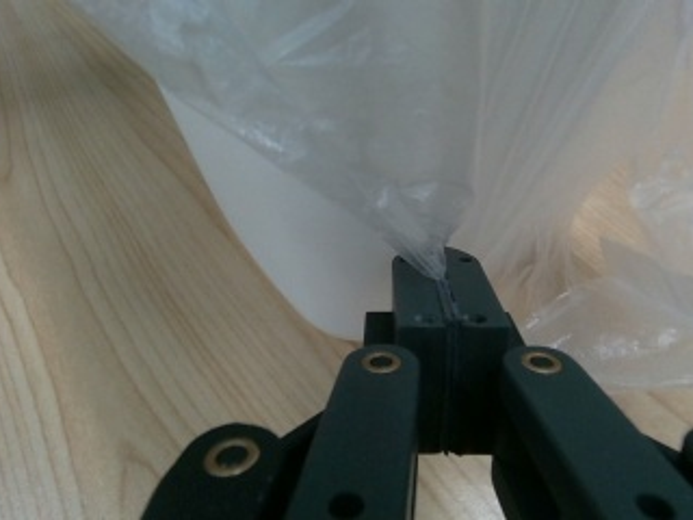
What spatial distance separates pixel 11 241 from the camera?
184 millimetres

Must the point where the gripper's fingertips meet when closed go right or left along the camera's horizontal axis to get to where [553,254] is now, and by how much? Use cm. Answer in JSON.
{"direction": "right", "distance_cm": 4.9}

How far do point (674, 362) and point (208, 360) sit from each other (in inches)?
5.10

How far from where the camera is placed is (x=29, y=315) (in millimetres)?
162

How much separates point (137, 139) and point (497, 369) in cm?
19.6

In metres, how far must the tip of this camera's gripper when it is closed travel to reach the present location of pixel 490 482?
0.05

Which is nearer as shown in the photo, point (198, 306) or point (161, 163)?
point (198, 306)

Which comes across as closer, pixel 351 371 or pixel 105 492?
pixel 351 371

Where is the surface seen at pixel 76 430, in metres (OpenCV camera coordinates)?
(-0.073, 0.047, 0.136)

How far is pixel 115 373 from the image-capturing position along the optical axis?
0.15 m

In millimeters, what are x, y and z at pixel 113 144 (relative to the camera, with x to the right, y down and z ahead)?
(-102, -51, 217)

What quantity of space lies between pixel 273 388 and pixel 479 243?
71 millimetres

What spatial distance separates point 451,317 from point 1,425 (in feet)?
0.44

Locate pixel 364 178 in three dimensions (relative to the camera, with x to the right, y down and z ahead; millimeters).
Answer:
(4, -18, 107)

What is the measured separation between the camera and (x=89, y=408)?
139 mm

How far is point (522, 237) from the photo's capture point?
0.13 meters

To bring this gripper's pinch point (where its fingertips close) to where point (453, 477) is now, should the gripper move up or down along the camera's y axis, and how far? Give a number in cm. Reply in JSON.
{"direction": "down", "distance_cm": 4.9}

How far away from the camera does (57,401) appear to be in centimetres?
14.2

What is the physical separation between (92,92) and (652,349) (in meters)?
0.27

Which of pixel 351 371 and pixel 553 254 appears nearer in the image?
pixel 351 371

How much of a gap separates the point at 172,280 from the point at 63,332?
0.115ft

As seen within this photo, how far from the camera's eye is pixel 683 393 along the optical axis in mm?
122

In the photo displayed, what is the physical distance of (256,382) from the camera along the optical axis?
5.47 inches

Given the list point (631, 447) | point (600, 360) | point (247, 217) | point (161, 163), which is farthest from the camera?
point (161, 163)

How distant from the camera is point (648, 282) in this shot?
142mm

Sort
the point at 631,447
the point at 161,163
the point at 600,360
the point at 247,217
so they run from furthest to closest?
the point at 161,163 > the point at 247,217 > the point at 600,360 > the point at 631,447

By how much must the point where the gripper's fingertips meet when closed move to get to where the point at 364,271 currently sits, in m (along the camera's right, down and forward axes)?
(-0.015, -0.003, 0.005)
